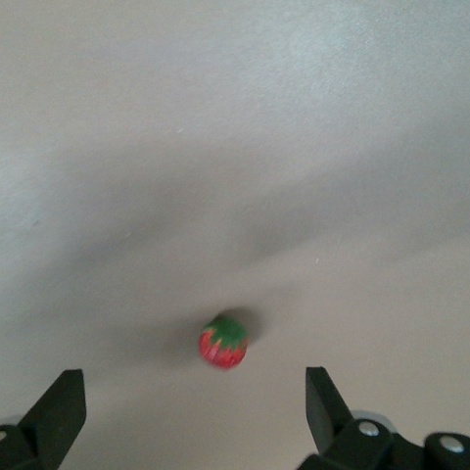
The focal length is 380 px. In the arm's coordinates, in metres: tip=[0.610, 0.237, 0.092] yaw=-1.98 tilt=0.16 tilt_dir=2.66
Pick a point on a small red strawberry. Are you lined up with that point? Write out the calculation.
Small red strawberry: at (223, 335)
Spot straight below the gripper: (204, 287)
Error right in the image ≈ 0.012 m
Error up in the image ≈ -0.026 m
Image right, in the arm's axes = (cos(yaw), sin(yaw)) = (cos(-1.98), sin(-1.98)) = (-0.398, -0.917)
Image up, in the arm's axes = (-sin(yaw), cos(yaw)) = (0.917, -0.398)
Move = error right × image right + error up × image up = 0.012 × (-0.398, -0.917) + (-0.026) × (0.917, -0.398) = (-0.029, -0.001) m
Goal = tip + move = (0.610, 0.237) + (-0.029, -0.001) = (0.581, 0.236) m
Distance to move = √((-0.029)² + (-0.001)²) = 0.029 m
Lined up (within 0.02 m)? 0.029 ≥ 0.02, so no
